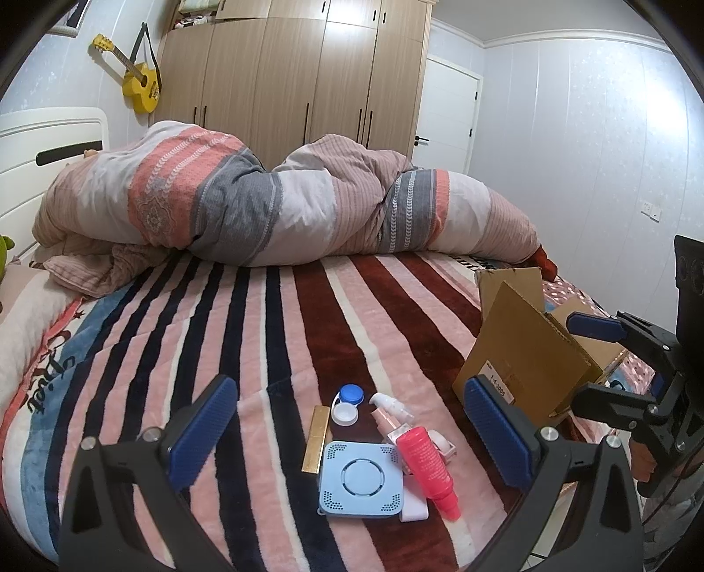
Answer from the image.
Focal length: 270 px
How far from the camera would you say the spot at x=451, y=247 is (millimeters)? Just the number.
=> 763
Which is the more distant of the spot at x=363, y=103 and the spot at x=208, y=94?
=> spot at x=363, y=103
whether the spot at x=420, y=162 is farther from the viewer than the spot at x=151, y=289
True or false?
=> True.
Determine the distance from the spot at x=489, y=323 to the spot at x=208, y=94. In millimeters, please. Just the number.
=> 2212
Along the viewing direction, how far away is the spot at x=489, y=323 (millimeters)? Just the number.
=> 272
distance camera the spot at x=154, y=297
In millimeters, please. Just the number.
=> 461
